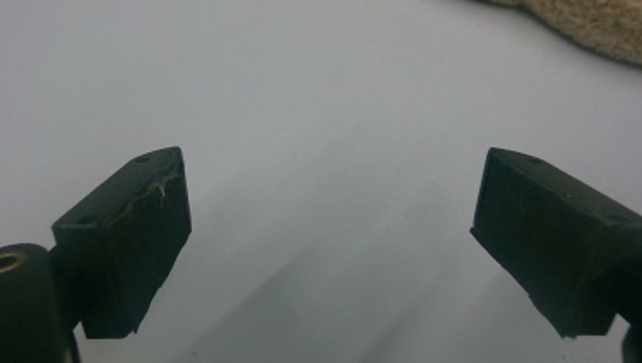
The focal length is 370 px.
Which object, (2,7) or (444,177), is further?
(2,7)

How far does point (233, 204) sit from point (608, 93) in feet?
0.562

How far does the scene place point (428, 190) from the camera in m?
0.142

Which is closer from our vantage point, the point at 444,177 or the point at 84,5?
the point at 444,177

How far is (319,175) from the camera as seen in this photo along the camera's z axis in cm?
14.6

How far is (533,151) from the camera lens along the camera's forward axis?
152 mm

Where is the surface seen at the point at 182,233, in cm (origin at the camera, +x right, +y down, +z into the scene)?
(-3.5, 1.3, 9.2)

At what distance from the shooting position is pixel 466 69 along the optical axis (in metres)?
0.180

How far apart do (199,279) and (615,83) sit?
0.198 metres

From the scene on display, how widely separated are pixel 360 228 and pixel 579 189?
0.070 m

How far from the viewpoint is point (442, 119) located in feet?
0.531

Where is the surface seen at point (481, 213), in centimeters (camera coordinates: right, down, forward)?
(4.2, 0.8, 9.8)

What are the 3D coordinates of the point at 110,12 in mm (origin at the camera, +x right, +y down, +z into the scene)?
(-122, -98, 210)

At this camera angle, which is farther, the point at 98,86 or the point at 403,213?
the point at 98,86

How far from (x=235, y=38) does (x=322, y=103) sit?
0.067 m

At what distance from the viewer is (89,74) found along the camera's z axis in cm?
17.9

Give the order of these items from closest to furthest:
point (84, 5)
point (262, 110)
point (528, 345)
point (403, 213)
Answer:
point (528, 345)
point (403, 213)
point (262, 110)
point (84, 5)

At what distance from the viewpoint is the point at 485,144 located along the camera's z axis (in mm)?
154

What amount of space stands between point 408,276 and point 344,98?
85 millimetres

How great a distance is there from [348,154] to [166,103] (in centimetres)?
8.8

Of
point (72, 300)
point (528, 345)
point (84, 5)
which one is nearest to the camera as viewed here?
point (72, 300)

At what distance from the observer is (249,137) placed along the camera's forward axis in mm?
158

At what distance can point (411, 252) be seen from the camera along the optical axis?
129mm
